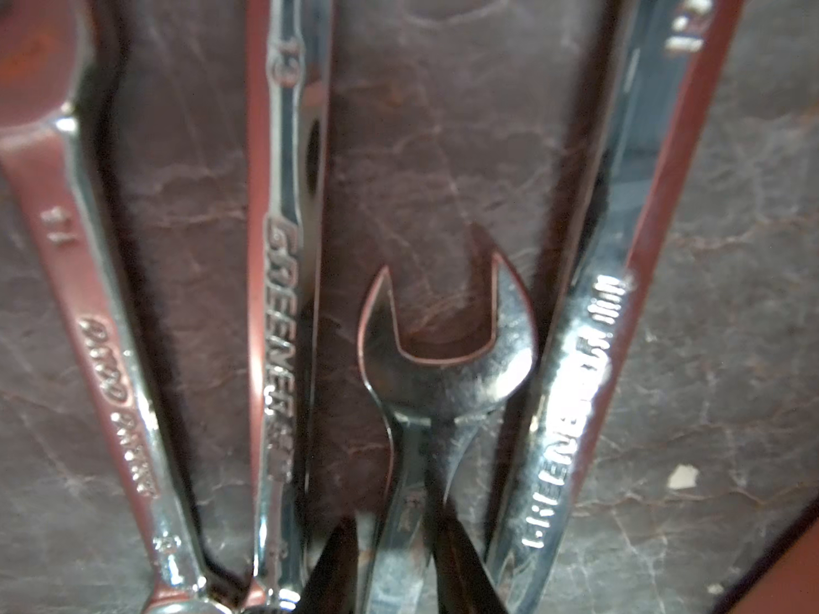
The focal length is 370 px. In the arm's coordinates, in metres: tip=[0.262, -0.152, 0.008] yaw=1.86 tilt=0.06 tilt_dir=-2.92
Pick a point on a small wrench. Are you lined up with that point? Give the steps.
Small wrench: pixel (446, 387)
Going straight down, the gripper lands at: (398, 539)
Offset right in the picture ≈ 0.010 m
Offset up in the picture ≈ 0.046 m
Picture right, in the arm's axes = (cos(yaw), sin(yaw)) = (cos(1.86), sin(1.86)) = (-0.285, 0.958)
Picture up, in the arm's axes = (-sin(yaw), cos(yaw)) = (-0.958, -0.285)
Move = offset right × picture right + offset up × picture up = 0.010 × (-0.285, 0.958) + 0.046 × (-0.958, -0.285) = (-0.047, -0.004) m
Target = tip + move = (0.262, -0.152) + (-0.047, -0.004) = (0.215, -0.156) m
Distance to move = √((-0.047)² + (-0.004)²) = 0.047 m
Lined up (within 0.02 m)? 0.047 ≥ 0.02, so no
